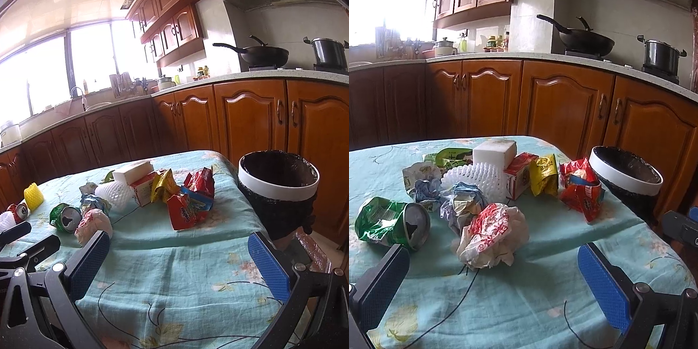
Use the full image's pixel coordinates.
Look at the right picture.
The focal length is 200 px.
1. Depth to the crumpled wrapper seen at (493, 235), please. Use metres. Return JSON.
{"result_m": 0.211}
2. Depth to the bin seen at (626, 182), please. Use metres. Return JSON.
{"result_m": 0.411}
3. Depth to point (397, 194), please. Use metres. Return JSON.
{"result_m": 0.314}
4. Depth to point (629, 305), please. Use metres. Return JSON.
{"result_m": 0.062}
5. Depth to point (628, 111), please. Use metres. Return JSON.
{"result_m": 0.766}
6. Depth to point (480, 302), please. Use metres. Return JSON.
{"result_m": 0.181}
